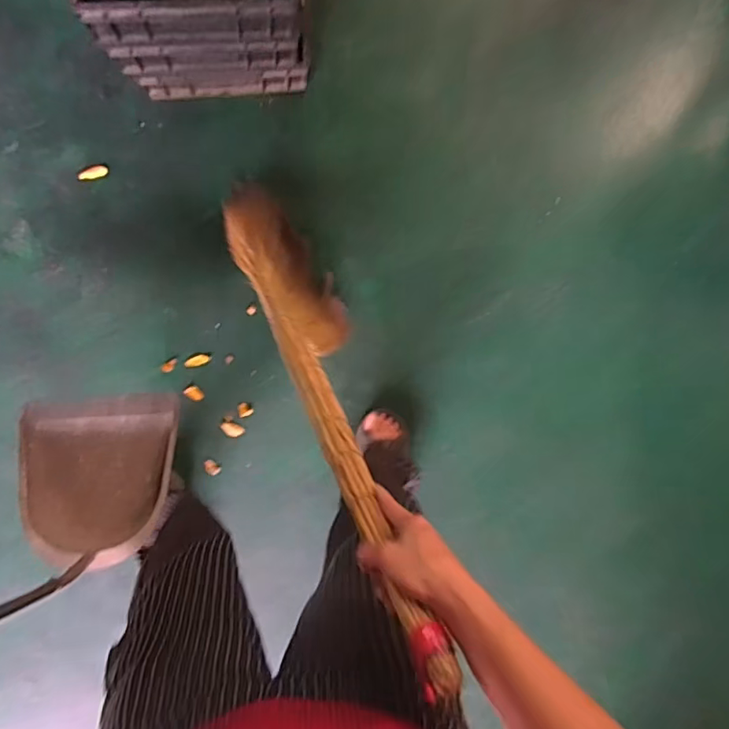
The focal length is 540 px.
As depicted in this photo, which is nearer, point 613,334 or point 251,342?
point 251,342

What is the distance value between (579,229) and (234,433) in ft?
2.82

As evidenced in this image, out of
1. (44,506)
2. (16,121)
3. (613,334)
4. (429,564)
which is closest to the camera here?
(429,564)

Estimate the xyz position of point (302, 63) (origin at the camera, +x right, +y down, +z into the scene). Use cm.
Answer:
(-12.6, -58.0, 102.8)

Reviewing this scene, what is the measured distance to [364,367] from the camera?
1.18m

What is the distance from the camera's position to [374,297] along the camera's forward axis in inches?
46.15

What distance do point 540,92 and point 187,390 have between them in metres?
0.97

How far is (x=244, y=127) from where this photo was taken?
1111 mm

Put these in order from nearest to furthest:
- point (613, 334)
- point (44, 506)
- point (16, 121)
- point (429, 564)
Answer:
point (429, 564), point (44, 506), point (16, 121), point (613, 334)

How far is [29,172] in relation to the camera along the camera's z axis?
3.547ft

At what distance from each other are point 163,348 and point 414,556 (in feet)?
2.82

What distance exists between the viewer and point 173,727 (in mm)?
469

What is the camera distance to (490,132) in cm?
115.7

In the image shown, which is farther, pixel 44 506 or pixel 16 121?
pixel 16 121

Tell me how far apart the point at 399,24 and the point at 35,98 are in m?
0.77

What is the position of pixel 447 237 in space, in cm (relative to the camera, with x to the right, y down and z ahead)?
(16.5, -26.9, 116.6)

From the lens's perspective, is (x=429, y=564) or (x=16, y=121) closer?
(x=429, y=564)

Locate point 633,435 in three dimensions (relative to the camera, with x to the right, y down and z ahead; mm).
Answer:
(659, 176, 1453)

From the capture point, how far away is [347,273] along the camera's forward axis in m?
1.16

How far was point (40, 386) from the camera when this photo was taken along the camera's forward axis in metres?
1.11

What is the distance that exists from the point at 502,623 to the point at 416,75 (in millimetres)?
1058

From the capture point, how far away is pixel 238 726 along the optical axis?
44.2cm

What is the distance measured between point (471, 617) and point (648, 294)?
111.4cm
